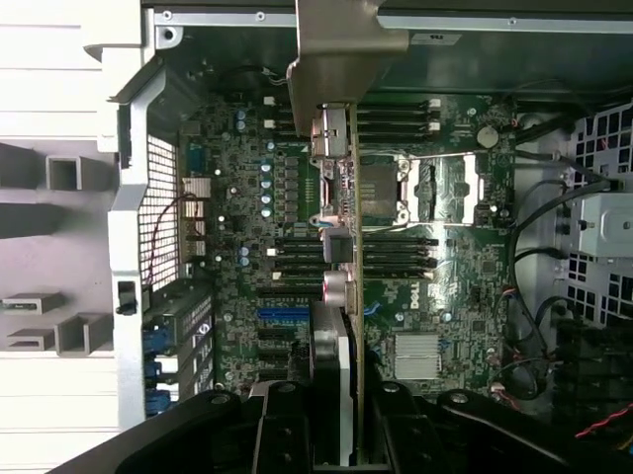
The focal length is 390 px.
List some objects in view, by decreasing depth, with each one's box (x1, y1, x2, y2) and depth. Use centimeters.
1. black cable: [515, 247, 567, 263]; 38.0 cm
2. black cable: [515, 112, 585, 145]; 37.2 cm
3. black cable: [491, 357, 549, 401]; 37.0 cm
4. black memory slot: [364, 271, 426, 279]; 36.7 cm
5. black memory slot: [364, 254, 429, 266]; 36.6 cm
6. black memory slot: [273, 250, 323, 265]; 36.4 cm
7. green motherboard: [180, 93, 514, 395]; 36.2 cm
8. black cable: [534, 295, 581, 327]; 35.6 cm
9. black memory slot: [275, 102, 429, 116]; 35.3 cm
10. black memory slot: [275, 115, 429, 129]; 35.1 cm
11. black cable: [515, 150, 605, 182]; 34.8 cm
12. black cable: [218, 65, 284, 85]; 32.2 cm

